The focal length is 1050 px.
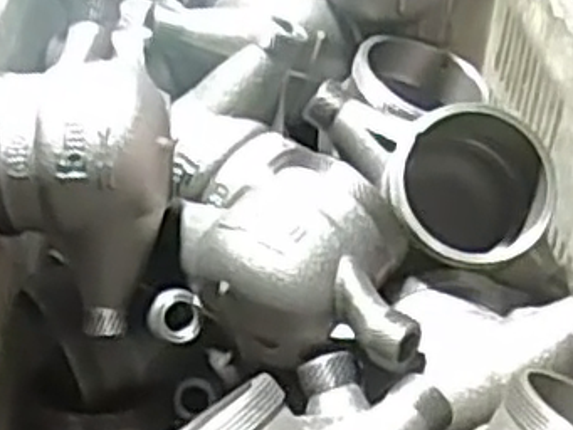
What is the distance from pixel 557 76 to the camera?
1.888ft

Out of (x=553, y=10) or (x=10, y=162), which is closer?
(x=10, y=162)

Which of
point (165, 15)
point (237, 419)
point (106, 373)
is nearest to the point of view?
point (237, 419)

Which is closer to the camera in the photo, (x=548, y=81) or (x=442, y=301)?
(x=442, y=301)

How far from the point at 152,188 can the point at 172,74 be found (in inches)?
5.87

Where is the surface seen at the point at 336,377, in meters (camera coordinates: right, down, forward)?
(0.022, 0.072, 0.464)

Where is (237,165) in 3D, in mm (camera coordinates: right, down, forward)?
(-25, -26, 549)

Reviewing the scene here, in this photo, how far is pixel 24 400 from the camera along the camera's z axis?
55.6cm

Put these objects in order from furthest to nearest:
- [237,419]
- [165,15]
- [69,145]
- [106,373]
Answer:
[165,15] > [106,373] > [69,145] > [237,419]

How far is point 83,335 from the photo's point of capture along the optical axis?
0.52m

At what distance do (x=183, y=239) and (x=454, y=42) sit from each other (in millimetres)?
287

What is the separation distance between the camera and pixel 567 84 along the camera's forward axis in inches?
22.10

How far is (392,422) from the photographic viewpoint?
15.99 inches

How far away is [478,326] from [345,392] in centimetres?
7.0

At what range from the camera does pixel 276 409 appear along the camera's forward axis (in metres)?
0.38

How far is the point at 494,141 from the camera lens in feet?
1.67

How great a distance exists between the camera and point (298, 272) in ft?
1.52

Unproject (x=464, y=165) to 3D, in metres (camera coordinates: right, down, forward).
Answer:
(0.094, -0.026, 0.553)

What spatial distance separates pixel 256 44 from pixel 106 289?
6.00 inches

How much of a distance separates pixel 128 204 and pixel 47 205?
0.04 metres

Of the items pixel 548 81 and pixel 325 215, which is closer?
pixel 325 215

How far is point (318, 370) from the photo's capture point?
0.47 meters
